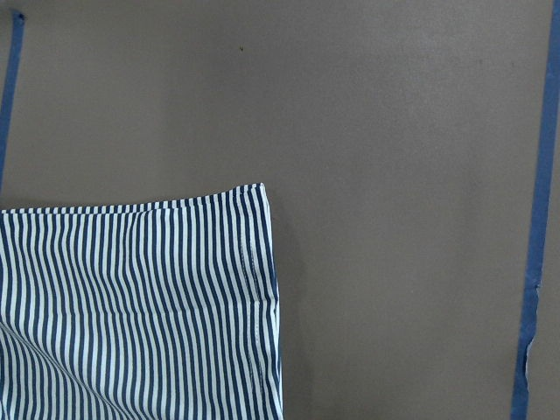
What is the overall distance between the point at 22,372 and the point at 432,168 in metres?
0.34

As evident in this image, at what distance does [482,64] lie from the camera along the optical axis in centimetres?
28.0

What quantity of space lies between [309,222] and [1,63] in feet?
0.92

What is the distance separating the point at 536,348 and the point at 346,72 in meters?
0.23

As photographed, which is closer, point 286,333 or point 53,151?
point 286,333

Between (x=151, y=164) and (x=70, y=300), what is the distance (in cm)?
12.0

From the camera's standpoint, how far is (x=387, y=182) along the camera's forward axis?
283 millimetres

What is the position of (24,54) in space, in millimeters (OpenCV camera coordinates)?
(-206, -124, 323)

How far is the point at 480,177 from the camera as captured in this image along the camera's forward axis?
275mm

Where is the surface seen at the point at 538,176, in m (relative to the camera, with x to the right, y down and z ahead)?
(0.173, -0.022, 0.271)

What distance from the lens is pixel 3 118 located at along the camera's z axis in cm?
32.2

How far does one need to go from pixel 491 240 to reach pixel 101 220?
0.918 ft

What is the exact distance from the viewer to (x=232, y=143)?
0.982 feet

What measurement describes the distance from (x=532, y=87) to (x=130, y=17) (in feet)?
0.98

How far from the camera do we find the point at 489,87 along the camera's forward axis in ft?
0.91

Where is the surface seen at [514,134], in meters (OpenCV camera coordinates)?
(0.158, -0.051, 0.274)

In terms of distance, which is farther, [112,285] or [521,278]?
[112,285]

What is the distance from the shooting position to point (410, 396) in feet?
0.89

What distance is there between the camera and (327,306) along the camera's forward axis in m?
0.28

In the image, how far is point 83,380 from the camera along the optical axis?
28.9 cm
